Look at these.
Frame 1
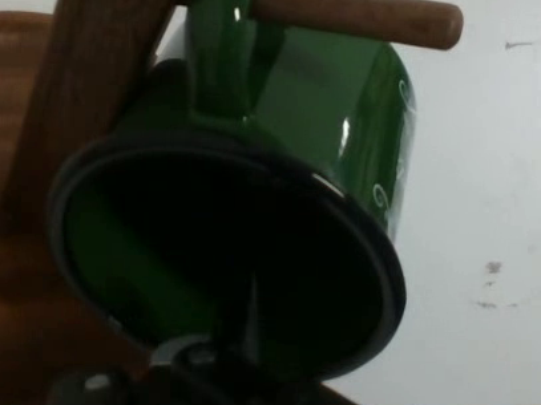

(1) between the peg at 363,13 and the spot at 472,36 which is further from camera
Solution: Between the peg at 363,13 and the spot at 472,36, the greater distance from the camera belongs to the spot at 472,36.
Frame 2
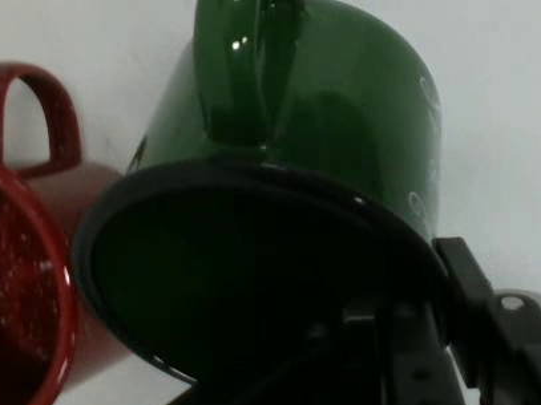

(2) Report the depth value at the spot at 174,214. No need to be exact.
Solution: From the look of it, the spot at 174,214 is 21 cm from the camera.
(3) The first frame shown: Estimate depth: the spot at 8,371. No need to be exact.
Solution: The picture puts the spot at 8,371 at a depth of 26 cm.
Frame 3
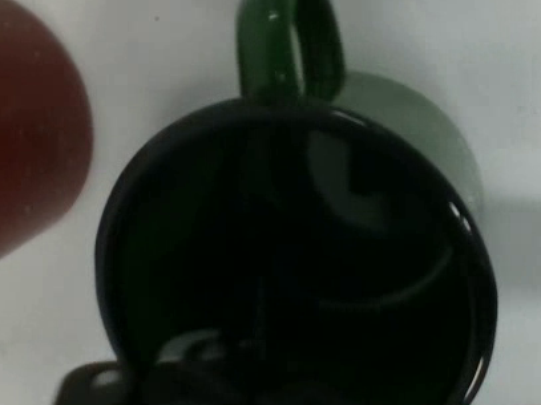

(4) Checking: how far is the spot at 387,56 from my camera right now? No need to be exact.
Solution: The camera is separated from the spot at 387,56 by 22 cm.
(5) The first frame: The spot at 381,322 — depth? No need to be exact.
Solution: The camera sees the spot at 381,322 at a depth of 20 cm.
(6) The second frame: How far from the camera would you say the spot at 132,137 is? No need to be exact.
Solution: The camera's distance to the spot at 132,137 comes out to 31 cm.
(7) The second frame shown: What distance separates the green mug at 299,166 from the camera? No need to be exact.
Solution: Seen from the camera, the green mug at 299,166 lies at a depth of 15 cm.
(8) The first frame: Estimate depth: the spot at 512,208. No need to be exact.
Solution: The distance between the lens and the spot at 512,208 is 39 cm.
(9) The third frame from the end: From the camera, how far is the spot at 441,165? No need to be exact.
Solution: Along the camera's viewing axis, the spot at 441,165 is 38 cm out.
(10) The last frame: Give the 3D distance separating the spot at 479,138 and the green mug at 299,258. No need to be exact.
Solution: The segment joining the spot at 479,138 and the green mug at 299,258 has a length of 6 cm.
